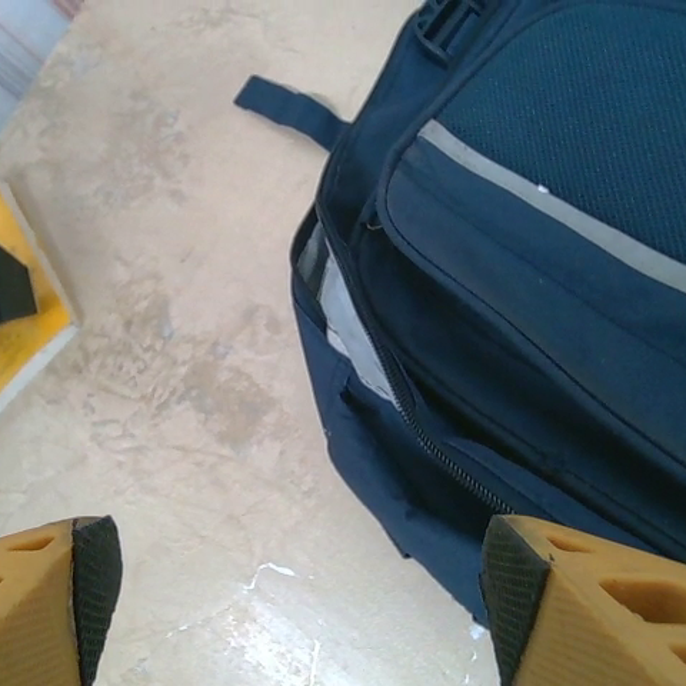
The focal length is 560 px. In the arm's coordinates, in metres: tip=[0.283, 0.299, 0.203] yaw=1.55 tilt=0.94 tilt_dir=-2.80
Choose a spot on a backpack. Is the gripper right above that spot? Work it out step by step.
Backpack: at (585, 216)
Where the gripper would land: (463, 564)
Error right in the picture: about 0.063 m
Error up in the picture: about 0.118 m
Picture right, in the arm's axes = (cos(yaw), sin(yaw)) = (cos(1.55), sin(1.55)) = (0.021, 1.000)
Picture up, in the arm's axes = (-sin(yaw), cos(yaw)) = (-1.000, 0.021)
Move = error right * picture right + error up * picture up = 0.063 * (0.021, 1.000) + 0.118 * (-1.000, 0.021) = (-0.117, 0.065) m
Target = tip + move = (0.283, 0.299) + (-0.117, 0.065) = (0.166, 0.364) m
Length of the move = sqrt((-0.117)^2 + 0.065^2) = 0.134 m
Lined up (within 0.02 m)? 0.134 >= 0.02, so no
